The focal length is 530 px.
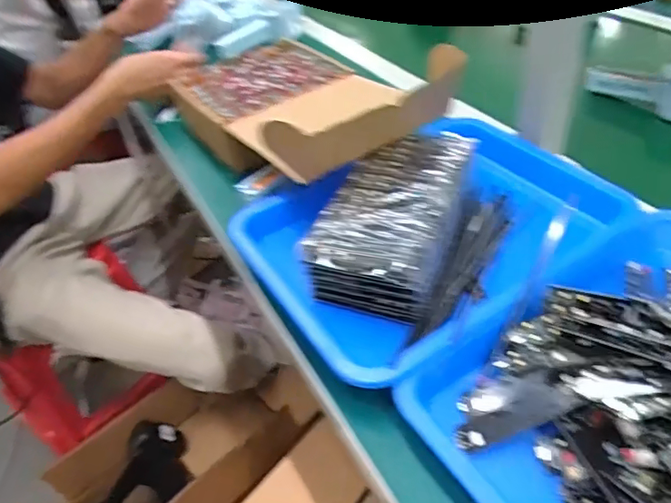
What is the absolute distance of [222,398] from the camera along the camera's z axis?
3.636ft

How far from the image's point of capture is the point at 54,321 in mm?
896

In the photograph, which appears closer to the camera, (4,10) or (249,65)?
(249,65)

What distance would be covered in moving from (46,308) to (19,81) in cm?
45.2

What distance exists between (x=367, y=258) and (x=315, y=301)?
79 mm

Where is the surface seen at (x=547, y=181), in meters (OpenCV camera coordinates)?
(0.225, -0.075, 0.560)

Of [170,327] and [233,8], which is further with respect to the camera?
[233,8]

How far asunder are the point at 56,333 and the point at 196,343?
241mm

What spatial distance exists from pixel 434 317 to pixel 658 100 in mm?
493

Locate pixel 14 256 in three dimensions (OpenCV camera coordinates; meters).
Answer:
(-0.527, 0.008, 0.893)

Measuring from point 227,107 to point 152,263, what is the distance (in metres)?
0.685

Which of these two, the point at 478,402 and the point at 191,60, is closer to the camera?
the point at 478,402

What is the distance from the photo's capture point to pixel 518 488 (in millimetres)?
353

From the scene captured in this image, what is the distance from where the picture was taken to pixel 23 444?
133.2 cm

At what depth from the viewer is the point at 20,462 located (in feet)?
4.334

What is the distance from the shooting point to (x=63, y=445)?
1122 mm

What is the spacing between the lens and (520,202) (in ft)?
1.831

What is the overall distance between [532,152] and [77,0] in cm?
110.0

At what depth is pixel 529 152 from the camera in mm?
588

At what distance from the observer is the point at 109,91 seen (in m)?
0.792

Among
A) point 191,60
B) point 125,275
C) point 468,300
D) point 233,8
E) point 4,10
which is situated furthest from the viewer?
point 4,10

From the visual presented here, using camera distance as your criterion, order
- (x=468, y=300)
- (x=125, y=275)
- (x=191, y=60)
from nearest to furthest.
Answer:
(x=468, y=300) < (x=191, y=60) < (x=125, y=275)

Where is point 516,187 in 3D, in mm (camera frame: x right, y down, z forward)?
(195, -69, 569)
